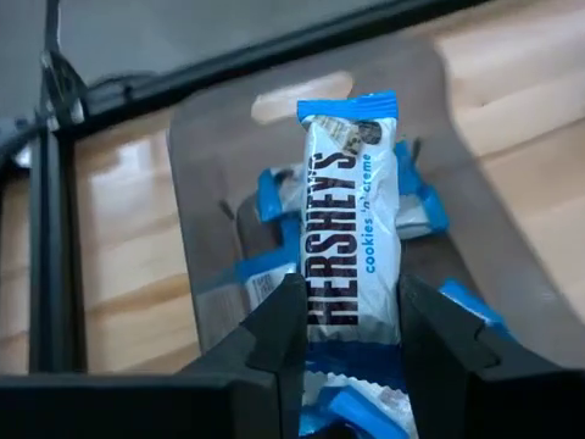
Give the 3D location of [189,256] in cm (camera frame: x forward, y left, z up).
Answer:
(24.7, 6.3, -2.3)

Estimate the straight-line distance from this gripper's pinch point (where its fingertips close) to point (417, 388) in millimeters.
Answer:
34

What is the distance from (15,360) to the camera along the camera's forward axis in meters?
0.230

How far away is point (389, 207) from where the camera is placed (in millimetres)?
106

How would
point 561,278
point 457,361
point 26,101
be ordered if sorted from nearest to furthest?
point 457,361 → point 561,278 → point 26,101

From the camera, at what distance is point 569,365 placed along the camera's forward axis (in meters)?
0.186

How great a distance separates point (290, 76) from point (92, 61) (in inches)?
68.41

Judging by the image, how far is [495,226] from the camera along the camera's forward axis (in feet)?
0.740

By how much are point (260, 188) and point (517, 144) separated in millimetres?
169

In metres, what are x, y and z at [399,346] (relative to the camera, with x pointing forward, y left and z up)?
(0.090, -0.025, -0.030)

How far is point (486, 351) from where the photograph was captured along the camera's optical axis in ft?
0.206

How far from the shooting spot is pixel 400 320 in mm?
89

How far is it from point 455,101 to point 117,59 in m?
1.765

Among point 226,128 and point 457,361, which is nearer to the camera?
point 457,361

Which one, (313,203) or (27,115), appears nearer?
(313,203)

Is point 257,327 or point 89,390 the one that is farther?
point 257,327

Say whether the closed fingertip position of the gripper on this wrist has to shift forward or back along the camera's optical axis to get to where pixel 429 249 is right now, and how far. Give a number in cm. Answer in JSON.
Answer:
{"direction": "forward", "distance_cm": 11.6}

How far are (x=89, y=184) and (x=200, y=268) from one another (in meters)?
0.114

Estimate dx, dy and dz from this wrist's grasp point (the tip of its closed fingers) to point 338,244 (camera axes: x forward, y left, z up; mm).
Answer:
(-8, 4, 14)

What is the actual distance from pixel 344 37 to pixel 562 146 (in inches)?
6.90

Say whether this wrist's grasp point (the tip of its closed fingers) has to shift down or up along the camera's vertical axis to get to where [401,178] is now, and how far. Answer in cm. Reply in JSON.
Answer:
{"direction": "up", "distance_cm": 4.4}

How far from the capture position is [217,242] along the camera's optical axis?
24.8 centimetres

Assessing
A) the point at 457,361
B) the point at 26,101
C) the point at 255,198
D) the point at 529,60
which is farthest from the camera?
the point at 26,101

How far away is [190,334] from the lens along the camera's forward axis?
22.3 centimetres

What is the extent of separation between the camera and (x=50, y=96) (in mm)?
292

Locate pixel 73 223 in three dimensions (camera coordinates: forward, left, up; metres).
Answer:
(0.266, 0.144, -0.003)

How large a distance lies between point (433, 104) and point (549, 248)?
123 mm
